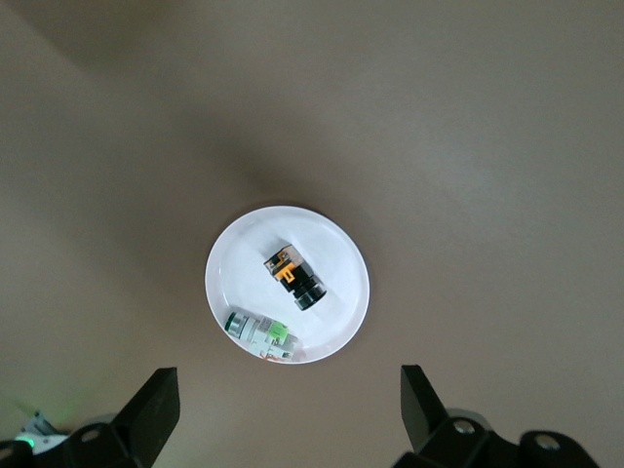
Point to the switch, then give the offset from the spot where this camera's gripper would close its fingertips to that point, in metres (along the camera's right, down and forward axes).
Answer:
(294, 278), offset (-0.009, -0.015, 0.230)

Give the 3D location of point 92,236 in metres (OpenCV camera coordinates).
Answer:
(-0.270, 0.001, 0.455)

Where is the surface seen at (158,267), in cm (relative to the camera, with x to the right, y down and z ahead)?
(-18.7, 3.9, 45.2)

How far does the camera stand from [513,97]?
0.361 m

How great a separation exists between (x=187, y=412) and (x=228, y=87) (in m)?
0.410

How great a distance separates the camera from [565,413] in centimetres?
42.5

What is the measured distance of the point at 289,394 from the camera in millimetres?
467

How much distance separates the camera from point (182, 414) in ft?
1.628

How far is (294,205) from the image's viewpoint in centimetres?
41.4

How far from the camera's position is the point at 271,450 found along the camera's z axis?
1.608 feet

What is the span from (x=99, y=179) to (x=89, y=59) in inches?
5.12

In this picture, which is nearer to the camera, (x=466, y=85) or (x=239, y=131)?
(x=466, y=85)

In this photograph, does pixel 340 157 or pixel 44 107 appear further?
pixel 44 107

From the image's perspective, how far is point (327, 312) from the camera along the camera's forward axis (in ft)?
1.419

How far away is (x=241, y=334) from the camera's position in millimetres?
424

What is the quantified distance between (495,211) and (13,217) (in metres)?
0.566

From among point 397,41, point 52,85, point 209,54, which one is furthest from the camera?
point 52,85

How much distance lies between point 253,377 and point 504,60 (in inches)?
17.45
